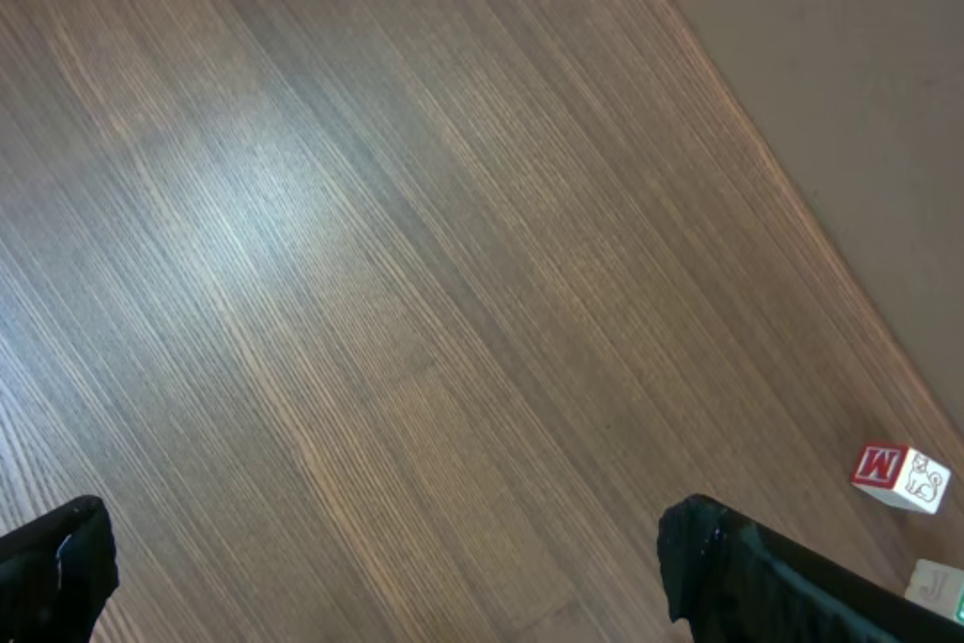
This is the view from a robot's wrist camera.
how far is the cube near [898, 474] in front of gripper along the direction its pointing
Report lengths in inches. About 8.0 in, forward only.
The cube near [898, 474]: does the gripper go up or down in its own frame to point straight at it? It's down in the gripper's frame.
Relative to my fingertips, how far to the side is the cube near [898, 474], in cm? From here, 30.6 cm right.
